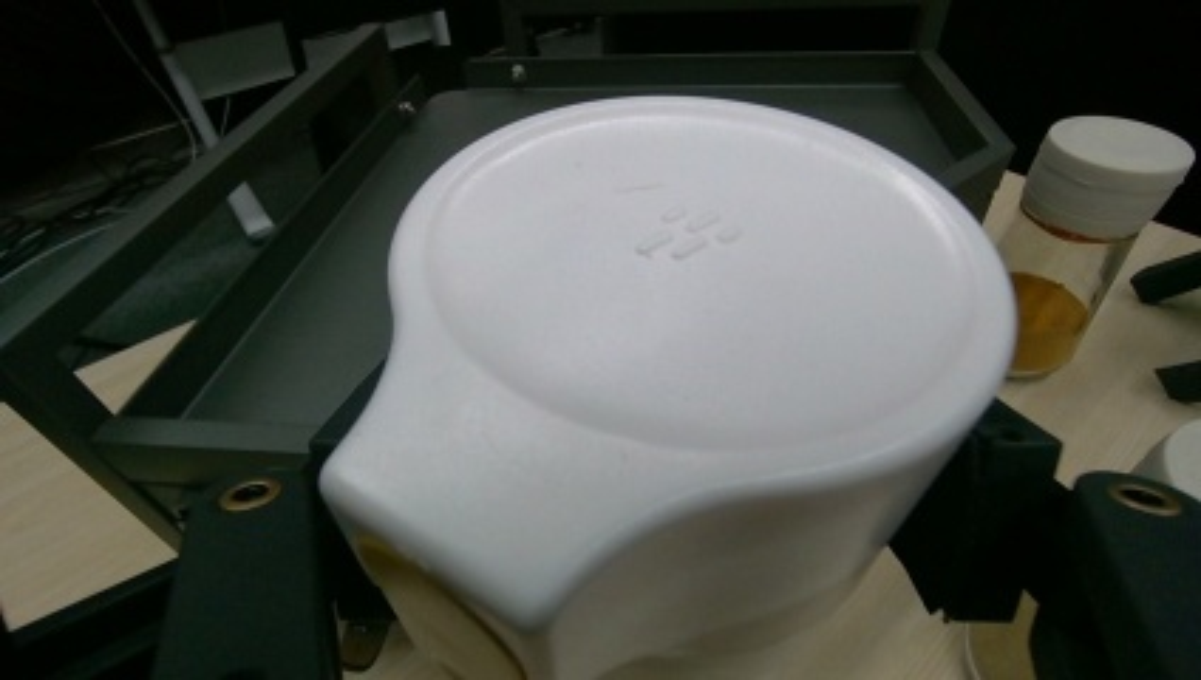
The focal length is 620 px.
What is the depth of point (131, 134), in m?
2.323
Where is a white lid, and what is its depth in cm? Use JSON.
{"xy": [1111, 165], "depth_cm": 25.7}
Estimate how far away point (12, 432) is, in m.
0.374
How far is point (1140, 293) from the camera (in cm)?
38.6
